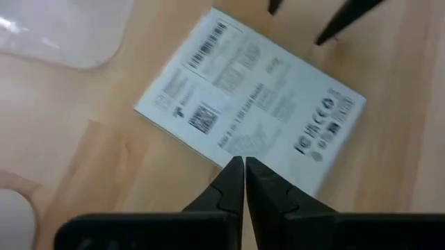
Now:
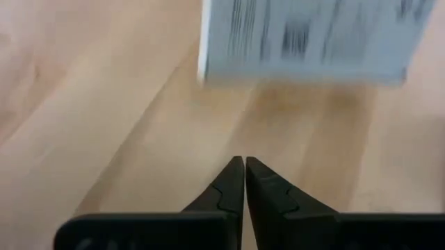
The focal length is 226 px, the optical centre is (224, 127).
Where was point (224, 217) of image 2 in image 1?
on the gripper
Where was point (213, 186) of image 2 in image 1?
on the gripper
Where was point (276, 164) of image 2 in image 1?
[329, 202]
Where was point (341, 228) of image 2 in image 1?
on the gripper
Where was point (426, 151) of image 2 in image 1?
out of view
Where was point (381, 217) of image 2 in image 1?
on the gripper
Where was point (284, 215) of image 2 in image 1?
on the gripper
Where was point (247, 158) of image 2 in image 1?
on the gripper
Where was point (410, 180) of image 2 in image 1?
out of view
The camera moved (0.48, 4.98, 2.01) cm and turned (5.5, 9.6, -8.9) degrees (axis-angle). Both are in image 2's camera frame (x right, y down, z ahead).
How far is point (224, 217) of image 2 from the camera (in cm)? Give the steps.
Same point in image 1: it moves with the camera, so can't triangulate
Estimated depth: about 3.5 cm
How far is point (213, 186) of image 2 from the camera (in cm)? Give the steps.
Same point in image 1: it moves with the camera, so can't triangulate
Estimated depth: about 7.3 cm
